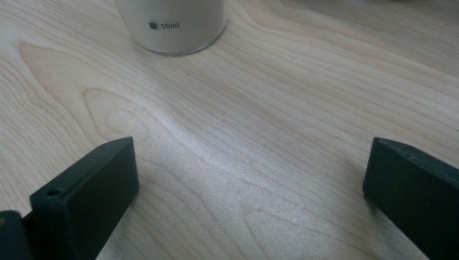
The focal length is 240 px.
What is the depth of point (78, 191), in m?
0.056
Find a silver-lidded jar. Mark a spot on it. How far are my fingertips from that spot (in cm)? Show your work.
Where the fingertips would meet: pixel (247, 143), depth ≈ 11.2 cm
Silver-lidded jar: pixel (174, 26), depth ≈ 11.8 cm
Ahead = object depth - fingertip depth = 11.8 - 11.2 = 0.6 cm
Right of the fingertips ≈ -3.6 cm
Down from the fingertips ≈ -5.9 cm
Distance = √(ahead² + right² + down²) = √(0.6² + (-3.6)² + (-5.9)²) = 6.9 cm
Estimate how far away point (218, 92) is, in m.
0.123
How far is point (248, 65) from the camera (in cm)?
13.1
